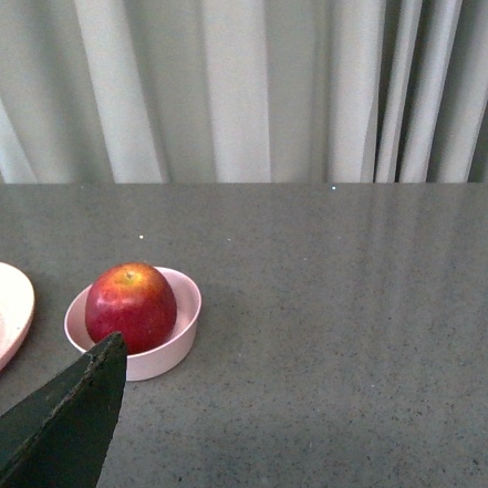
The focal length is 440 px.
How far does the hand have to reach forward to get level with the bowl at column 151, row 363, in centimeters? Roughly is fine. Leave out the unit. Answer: 19
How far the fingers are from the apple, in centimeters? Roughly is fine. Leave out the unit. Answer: 29
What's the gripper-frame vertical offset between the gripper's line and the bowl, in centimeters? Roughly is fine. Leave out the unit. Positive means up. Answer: -20
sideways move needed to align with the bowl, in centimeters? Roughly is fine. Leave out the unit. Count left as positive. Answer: +11
